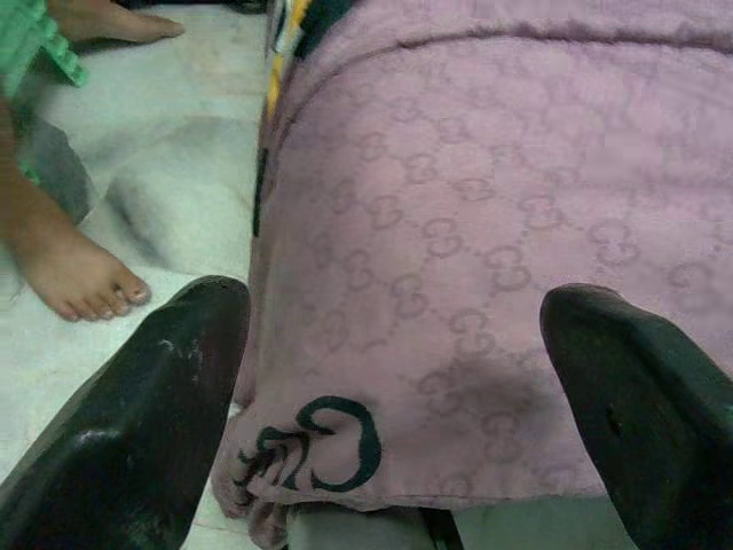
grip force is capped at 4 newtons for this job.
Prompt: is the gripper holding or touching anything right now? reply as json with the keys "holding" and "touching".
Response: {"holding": null, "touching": null}

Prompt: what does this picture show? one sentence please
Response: an open gripper with dark fingers is over a patterned pinkish-purple cloth, with a person's bare feet on the floor to the left.

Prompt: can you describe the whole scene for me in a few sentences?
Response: a pinkish-purple cloth with a repeating interlocking pattern is draped over something, with a dark curly design near its front corner. the two dark gripper fingers reach in from the bottom left and right. on the left there's a pale floor with someone's bare feet and part of a green plastic object.

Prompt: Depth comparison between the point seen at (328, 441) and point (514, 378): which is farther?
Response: The point seen at (328, 441).

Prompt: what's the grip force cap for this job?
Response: 4 newtons

